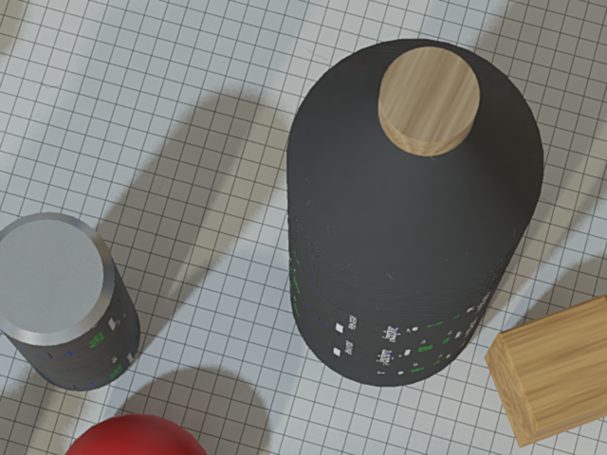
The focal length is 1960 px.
**Question:** Estimate how far from the lens the spot at pixel (441, 102) is. (Unit: centimeters)
**Answer:** 59.1 cm

**Question:** Estimate how far from the lens the bottle at pixel (405, 206) is. (Unit: centimeters)
**Answer:** 62.8 cm

**Question:** Estimate how far from the lens the block at pixel (553, 371) is. (Unit: centimeters)
**Answer:** 81.8 cm

